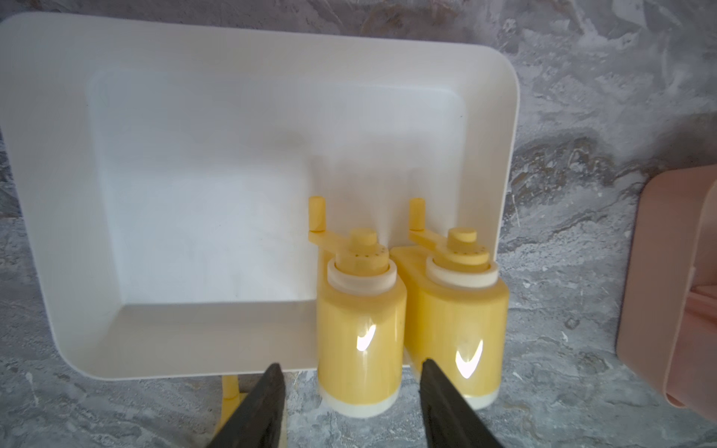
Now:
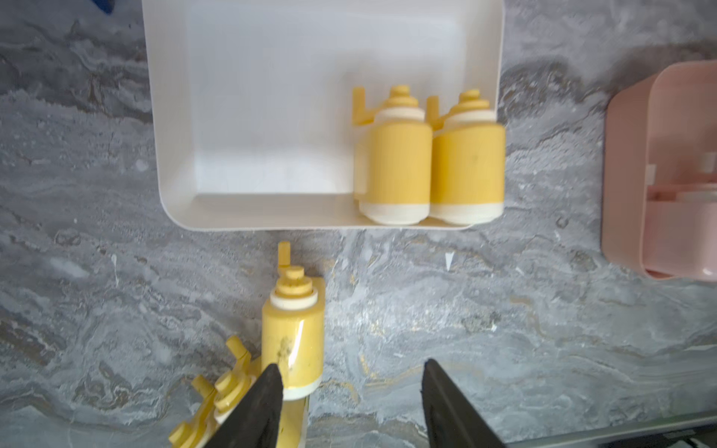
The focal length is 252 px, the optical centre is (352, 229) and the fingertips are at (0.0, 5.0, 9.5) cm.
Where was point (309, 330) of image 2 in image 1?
out of view
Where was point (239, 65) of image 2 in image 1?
[163, 149]
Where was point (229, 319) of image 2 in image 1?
[175, 434]
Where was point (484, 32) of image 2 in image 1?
[491, 113]
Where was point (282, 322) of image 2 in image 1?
out of view
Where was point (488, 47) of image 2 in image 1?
[496, 133]
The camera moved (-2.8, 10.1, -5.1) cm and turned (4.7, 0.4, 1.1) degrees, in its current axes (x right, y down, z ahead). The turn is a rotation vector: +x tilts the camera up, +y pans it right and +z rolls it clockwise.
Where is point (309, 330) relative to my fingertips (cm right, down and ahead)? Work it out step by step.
Same point in image 1: out of view, so can't triangulate
Depth ~ 17.5 cm
Right of the camera ~ -3.0 cm
Down from the camera ~ 6.6 cm
Offset = (right, down, depth) - fingertips = (-3.0, 6.6, 17.5) - (0.0, 5.0, 9.5) = (-3.0, 1.6, 8.0) cm
Would closing now pinch that exact spot? no
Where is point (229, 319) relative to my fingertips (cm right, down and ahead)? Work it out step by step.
Same point in image 1: (175, 434)
Lens distortion: small
With the camera's turn undone = (175, 434) rotated by (-4.7, -0.4, -1.1) degrees = (163, 476)
Shift in y = 476 - 319 = 157 px
Pixels from centre = 476 - 229 = 247 px
Depth = (focal length * move down - pixels from centre * move ahead) / shift = (252 * 10.1 - 247 * (-5.1)) / 157 = (2545.2 - (-1259.7)) / 157 = 3804.9 / 157 = 24.2 cm
Right of the camera ~ -11.9 cm
Down from the camera ~ 8.1 cm
Offset = (right, down, depth) - fingertips = (-11.9, 8.1, 24.2) - (0.0, 5.0, 9.5) = (-11.9, 3.1, 14.7) cm
Would closing now pinch that exact spot? no
